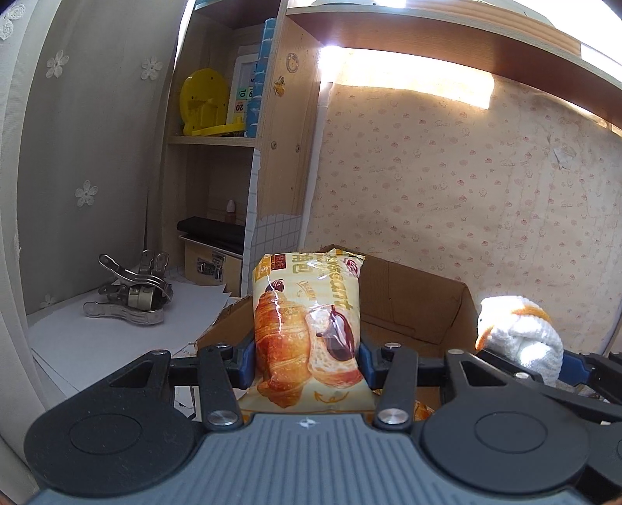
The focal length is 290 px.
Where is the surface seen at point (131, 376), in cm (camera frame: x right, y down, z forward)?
(-5.5, 3.6, 7.4)

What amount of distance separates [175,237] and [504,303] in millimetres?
514

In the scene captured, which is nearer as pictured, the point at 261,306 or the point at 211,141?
the point at 261,306

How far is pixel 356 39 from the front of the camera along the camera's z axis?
1.064 ft

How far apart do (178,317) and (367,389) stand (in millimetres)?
365

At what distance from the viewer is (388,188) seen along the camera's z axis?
16.15 inches

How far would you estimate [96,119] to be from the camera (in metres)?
0.259

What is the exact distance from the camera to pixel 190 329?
1.226 feet

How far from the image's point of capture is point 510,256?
0.348m

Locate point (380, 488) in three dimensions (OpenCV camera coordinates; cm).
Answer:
(1.3, 4.0, 3.8)

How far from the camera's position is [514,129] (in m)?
0.294

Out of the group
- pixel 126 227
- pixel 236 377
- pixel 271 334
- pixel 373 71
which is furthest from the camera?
pixel 126 227

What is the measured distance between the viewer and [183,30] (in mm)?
346

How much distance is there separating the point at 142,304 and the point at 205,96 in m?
0.347

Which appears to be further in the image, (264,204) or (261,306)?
(264,204)

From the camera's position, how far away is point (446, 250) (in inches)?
15.52

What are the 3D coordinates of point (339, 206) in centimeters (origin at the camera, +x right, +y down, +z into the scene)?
(5.1, -9.1, 45.3)

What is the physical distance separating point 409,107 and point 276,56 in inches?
8.01

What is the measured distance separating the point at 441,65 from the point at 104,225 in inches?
21.91

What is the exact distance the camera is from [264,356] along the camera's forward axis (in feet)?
0.375

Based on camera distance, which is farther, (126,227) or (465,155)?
(126,227)

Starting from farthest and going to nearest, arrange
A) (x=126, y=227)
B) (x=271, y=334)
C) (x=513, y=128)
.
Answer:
(x=126, y=227) > (x=513, y=128) > (x=271, y=334)

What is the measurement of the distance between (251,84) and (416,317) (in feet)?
1.601
